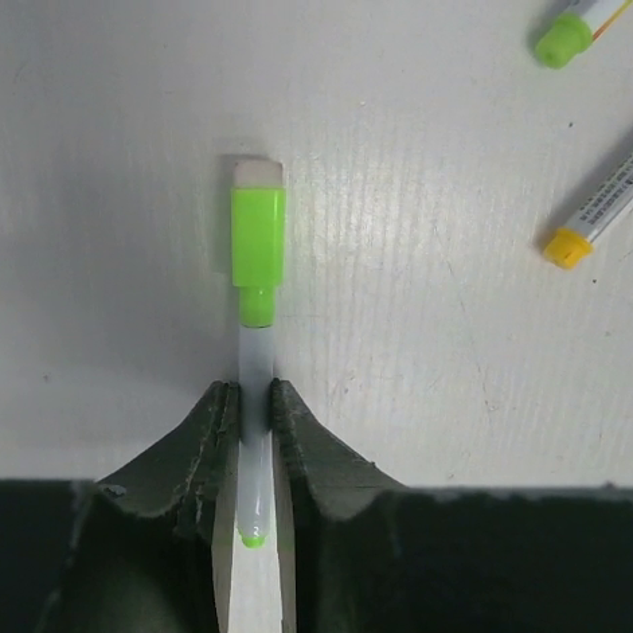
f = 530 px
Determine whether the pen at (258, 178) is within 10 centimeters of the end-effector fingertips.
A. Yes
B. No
A
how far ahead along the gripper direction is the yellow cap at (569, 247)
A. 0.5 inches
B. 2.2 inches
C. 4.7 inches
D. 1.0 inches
D
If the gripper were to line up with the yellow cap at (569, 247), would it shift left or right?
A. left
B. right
B
